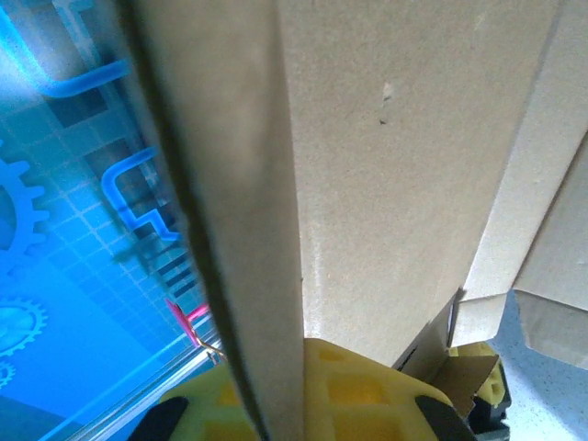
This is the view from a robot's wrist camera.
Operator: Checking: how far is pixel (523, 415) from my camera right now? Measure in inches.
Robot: Around 20.5 inches.
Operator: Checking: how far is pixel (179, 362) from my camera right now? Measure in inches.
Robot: Around 33.0 inches.
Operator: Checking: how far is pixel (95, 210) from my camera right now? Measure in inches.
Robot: Around 19.0 inches.
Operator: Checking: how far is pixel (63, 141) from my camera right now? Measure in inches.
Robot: Around 15.9 inches.
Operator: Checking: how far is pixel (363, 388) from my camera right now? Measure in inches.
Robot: Around 2.8 inches.
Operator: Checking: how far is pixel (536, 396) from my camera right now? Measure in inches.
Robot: Around 18.6 inches.
